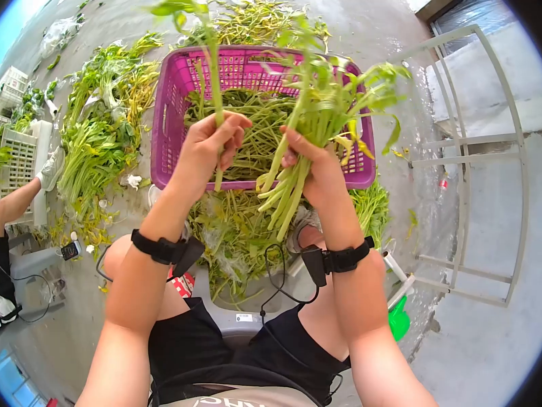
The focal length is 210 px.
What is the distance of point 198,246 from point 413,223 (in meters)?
1.24

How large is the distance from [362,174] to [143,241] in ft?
1.95

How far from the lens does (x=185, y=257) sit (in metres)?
0.30

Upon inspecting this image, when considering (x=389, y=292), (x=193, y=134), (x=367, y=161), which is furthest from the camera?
(x=389, y=292)

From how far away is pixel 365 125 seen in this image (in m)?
0.56

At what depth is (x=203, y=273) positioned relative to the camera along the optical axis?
76.4 cm

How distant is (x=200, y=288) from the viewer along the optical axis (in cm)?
66.7

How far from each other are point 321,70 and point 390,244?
103.3 cm

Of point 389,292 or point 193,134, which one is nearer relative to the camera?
point 193,134

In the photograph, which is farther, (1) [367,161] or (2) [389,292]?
(2) [389,292]

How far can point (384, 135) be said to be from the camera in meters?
0.98

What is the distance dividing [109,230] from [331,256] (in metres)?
0.99

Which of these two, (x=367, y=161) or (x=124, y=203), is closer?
(x=367, y=161)

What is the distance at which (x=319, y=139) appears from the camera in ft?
0.98

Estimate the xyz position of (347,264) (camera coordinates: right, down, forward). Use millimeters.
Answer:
(118, 93, 298)

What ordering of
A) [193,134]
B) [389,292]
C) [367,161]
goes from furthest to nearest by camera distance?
[389,292], [367,161], [193,134]

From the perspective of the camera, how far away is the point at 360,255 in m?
0.30

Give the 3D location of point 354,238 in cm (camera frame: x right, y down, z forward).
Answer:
(12.9, 5.4, 30.3)

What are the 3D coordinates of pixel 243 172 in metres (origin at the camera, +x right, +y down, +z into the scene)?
(-0.102, -0.116, 0.780)

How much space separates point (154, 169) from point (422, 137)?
145.5cm

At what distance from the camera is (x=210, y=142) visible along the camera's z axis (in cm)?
24.9

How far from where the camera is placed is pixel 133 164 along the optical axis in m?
0.79

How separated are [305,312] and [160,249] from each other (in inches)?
12.20
